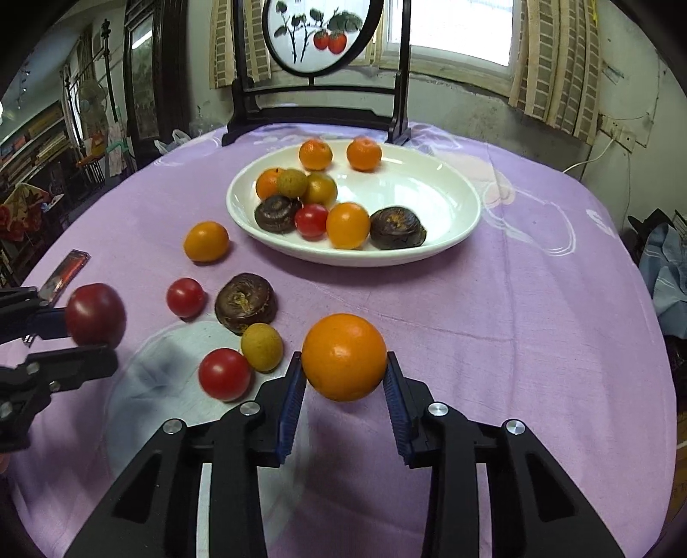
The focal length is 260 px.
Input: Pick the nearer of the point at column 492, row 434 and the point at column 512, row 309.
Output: the point at column 492, row 434
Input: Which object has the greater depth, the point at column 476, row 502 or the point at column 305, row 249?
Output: the point at column 305, row 249
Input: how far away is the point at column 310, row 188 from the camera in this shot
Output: approx. 224 mm
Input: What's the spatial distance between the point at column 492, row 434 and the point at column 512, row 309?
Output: approx. 146 mm
